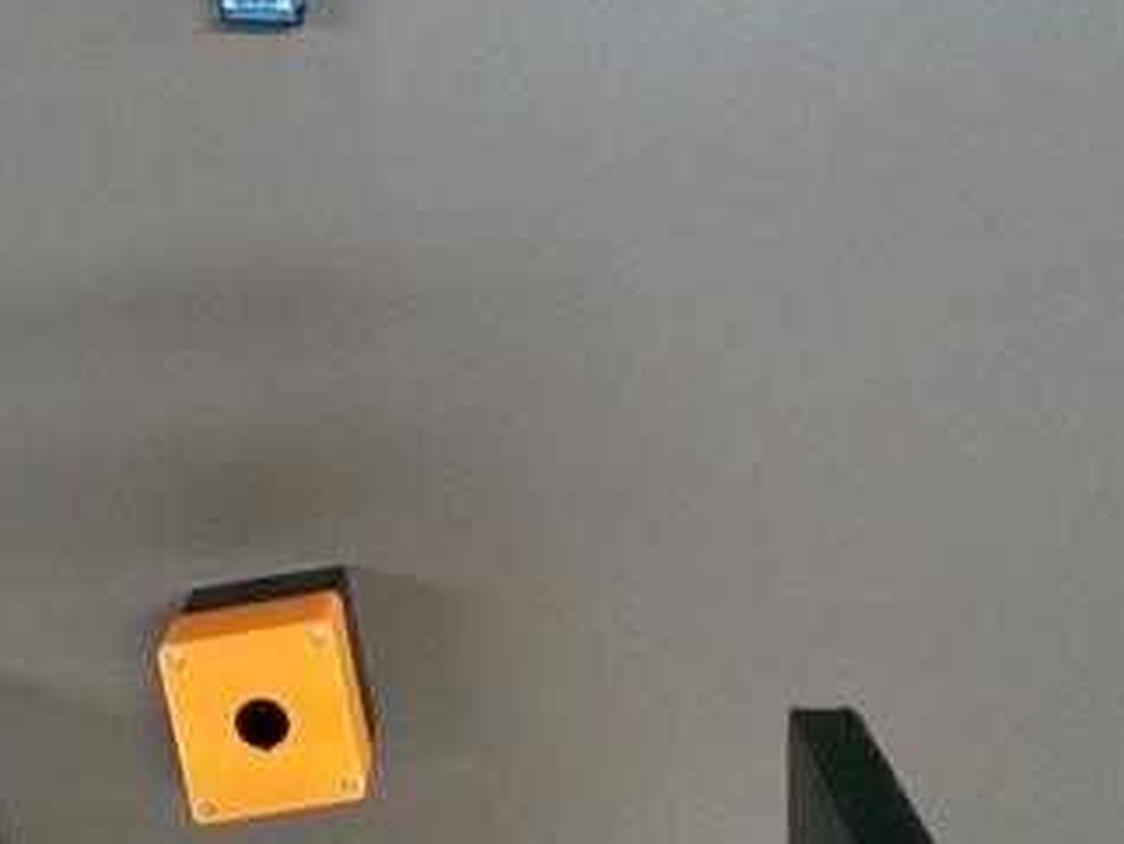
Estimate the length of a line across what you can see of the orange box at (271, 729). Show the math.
Physical size ~ 9.4 cm
Endpoints: (247, 584), (285, 809)
Apparent size = sqrt((285 - 247)**2 + (809 - 584)**2) = 228 px
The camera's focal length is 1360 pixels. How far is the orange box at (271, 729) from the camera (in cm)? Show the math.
Depth = focal length * physical size / apparent size = 1360 * 9.4 / 228 = 56.1 cm
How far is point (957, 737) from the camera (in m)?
0.62
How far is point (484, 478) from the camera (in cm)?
60.0
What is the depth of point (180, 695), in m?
0.55
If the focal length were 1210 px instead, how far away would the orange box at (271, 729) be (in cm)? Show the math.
Depth = focal length * physical size / apparent size = 1210 * 9.4 / 228 = 49.9 cm
